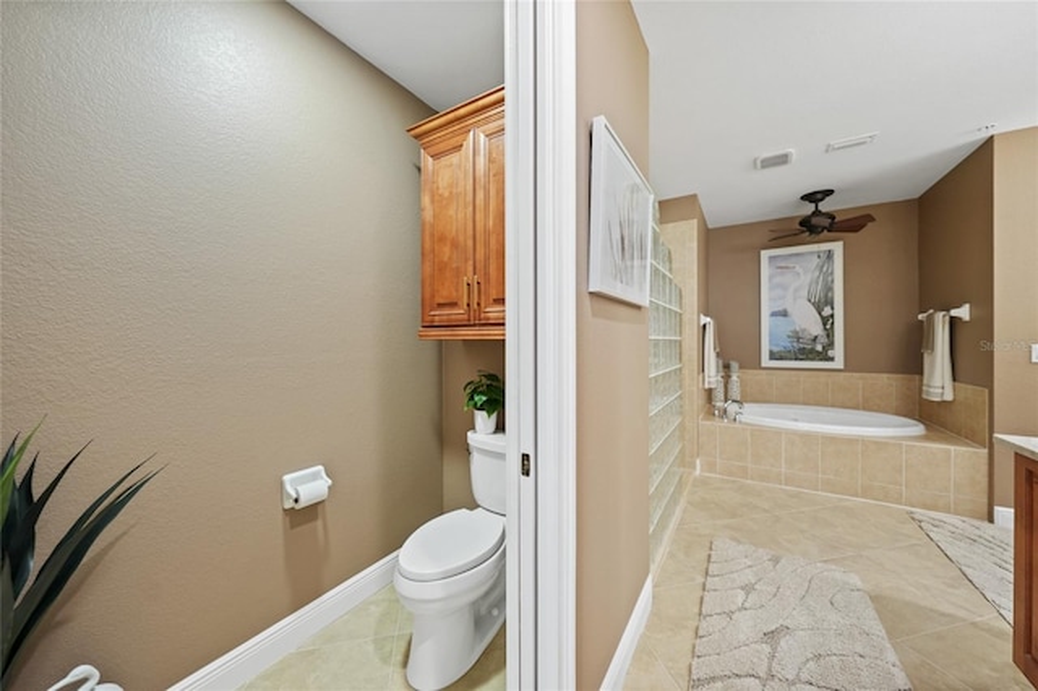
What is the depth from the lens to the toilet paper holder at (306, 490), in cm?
153.6
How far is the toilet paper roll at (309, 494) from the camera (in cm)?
153.1
